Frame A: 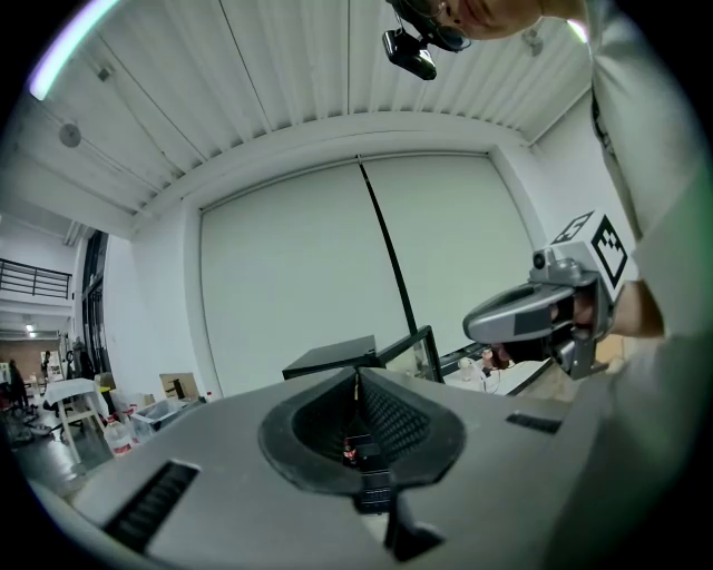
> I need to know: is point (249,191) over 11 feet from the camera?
No
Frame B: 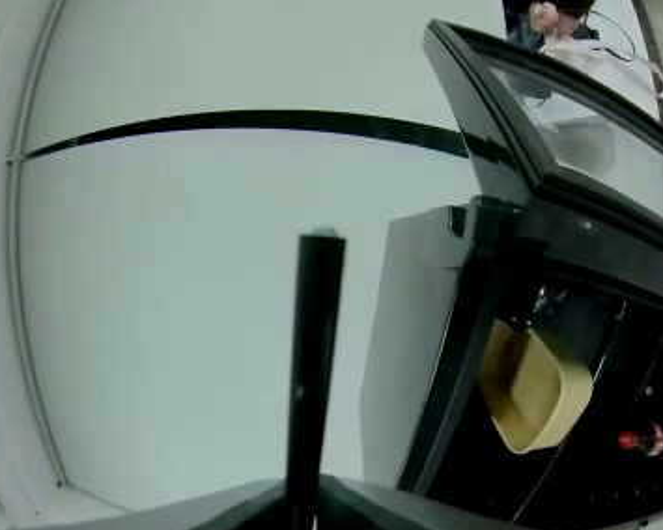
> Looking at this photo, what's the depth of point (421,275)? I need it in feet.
0.9 feet
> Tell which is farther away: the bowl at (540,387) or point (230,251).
Point (230,251)
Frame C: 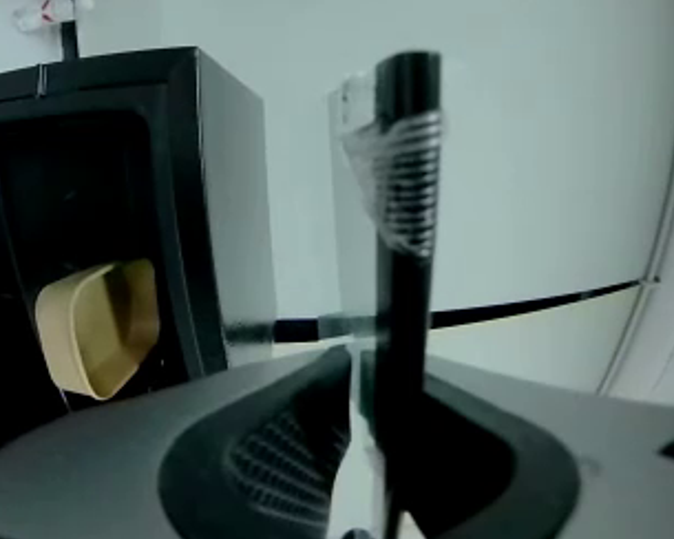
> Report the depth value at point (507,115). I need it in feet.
2.7 feet
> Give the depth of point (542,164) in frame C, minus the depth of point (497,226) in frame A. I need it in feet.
-1.7 feet
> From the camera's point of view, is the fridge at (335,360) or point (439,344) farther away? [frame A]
Point (439,344)
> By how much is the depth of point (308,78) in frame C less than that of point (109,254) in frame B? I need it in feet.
0.5 feet
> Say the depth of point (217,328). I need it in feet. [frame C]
0.8 feet
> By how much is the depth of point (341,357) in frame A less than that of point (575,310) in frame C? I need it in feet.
1.9 feet
